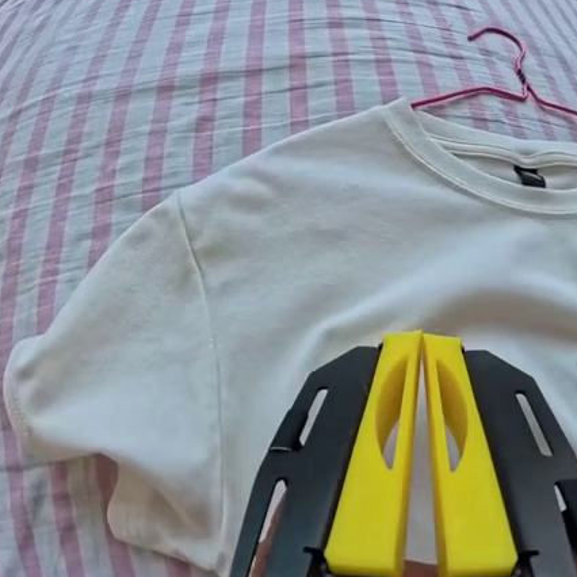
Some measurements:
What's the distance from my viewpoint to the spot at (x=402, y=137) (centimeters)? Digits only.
22.2
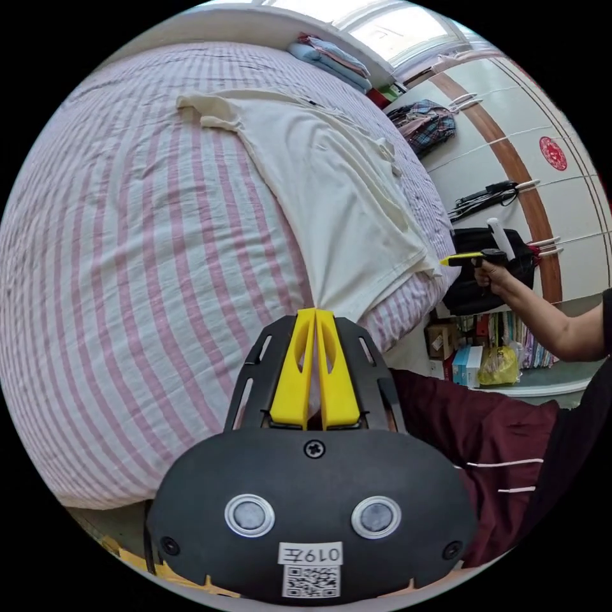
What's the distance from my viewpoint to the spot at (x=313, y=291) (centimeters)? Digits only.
20.2
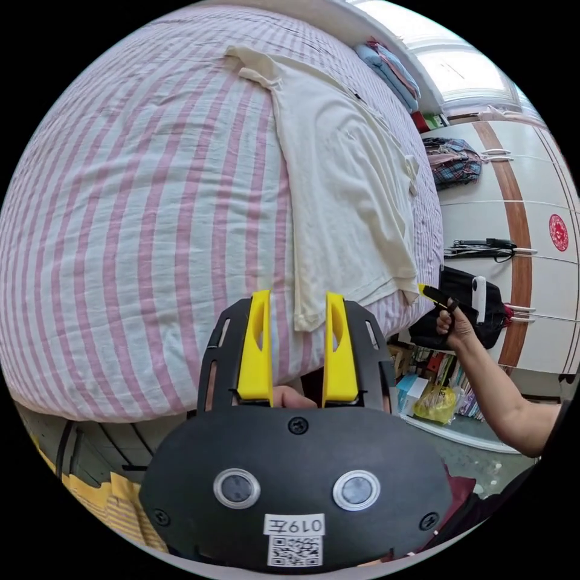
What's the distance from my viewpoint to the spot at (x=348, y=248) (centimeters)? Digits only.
21.7
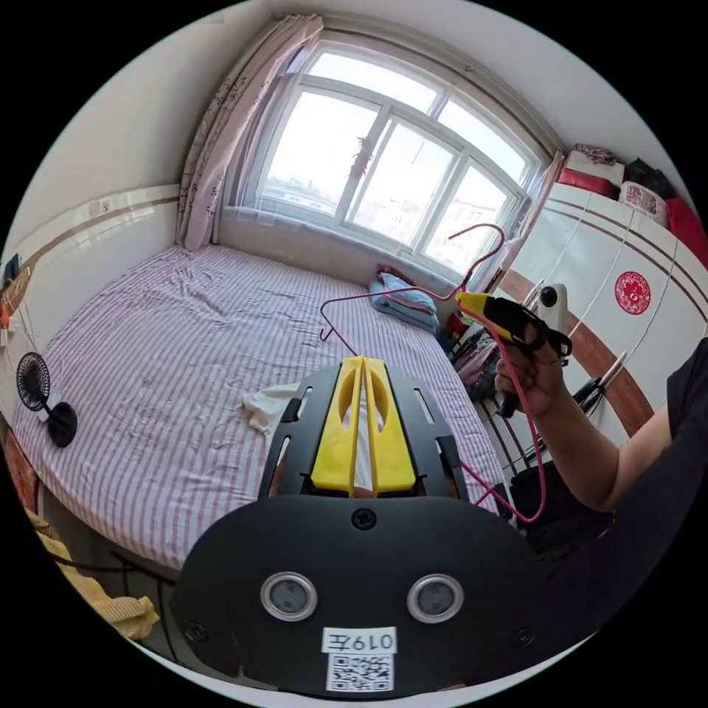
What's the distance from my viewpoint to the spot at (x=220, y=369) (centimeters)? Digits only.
62.5
